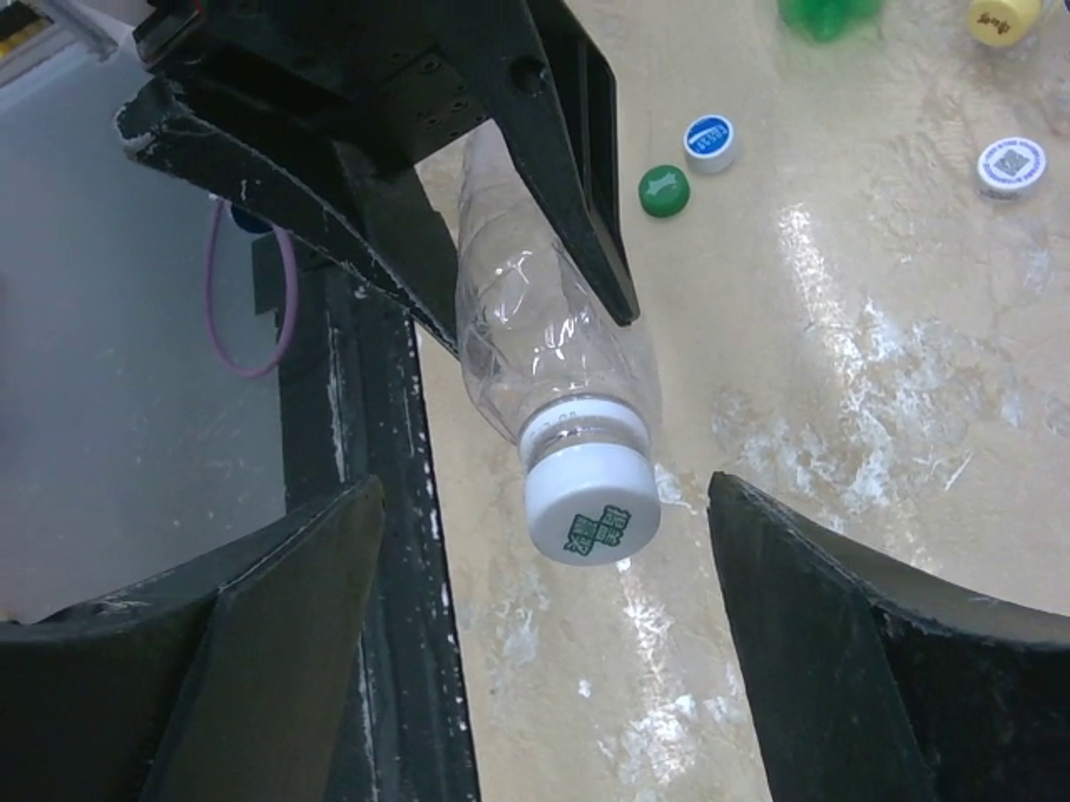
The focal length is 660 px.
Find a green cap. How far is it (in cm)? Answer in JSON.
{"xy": [662, 187], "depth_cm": 38.7}
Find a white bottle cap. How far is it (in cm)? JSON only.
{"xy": [1012, 166], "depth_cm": 32.3}
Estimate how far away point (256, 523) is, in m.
0.448
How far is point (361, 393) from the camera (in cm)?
44.4
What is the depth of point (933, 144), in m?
0.350
